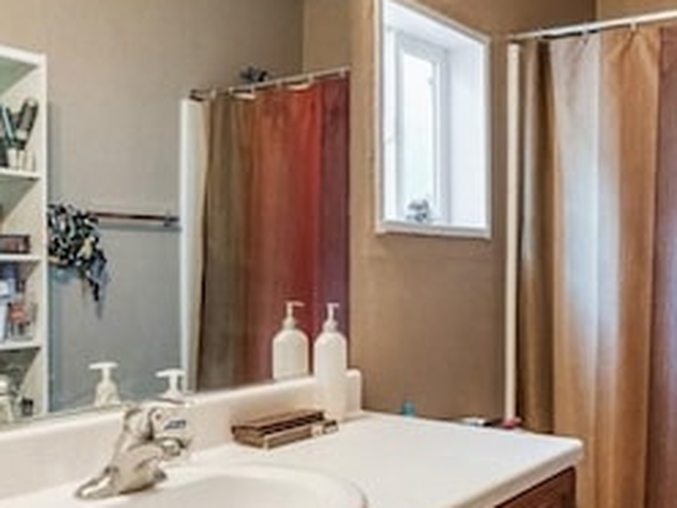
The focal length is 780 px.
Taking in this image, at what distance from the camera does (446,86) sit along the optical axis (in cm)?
224

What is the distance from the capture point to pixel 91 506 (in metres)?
1.15

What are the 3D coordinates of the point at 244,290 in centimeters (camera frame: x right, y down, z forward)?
(-19, 8, 163)

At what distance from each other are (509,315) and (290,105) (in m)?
1.04

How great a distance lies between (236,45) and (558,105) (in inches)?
43.5

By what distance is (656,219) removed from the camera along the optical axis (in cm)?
211

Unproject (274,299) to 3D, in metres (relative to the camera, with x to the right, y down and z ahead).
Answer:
(-0.13, 0.10, 1.69)

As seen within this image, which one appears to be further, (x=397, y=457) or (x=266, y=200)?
(x=266, y=200)

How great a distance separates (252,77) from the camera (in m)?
1.63

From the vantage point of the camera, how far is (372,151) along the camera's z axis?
1.81 metres

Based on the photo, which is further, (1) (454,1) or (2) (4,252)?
(1) (454,1)

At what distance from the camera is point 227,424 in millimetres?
1518

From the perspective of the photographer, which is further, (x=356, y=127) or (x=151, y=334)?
(x=356, y=127)

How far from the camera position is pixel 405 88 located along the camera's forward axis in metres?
2.05

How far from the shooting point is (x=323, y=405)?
5.53 ft

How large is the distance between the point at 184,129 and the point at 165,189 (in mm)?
126

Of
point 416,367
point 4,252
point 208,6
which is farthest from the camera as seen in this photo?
point 416,367

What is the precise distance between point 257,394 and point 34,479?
483 millimetres

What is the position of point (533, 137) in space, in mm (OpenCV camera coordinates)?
(595, -352, 2344)

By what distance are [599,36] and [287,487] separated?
1603 mm

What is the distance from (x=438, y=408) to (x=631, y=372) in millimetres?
564

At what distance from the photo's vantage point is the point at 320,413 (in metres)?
1.64

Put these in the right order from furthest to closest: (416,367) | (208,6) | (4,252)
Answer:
(416,367)
(208,6)
(4,252)
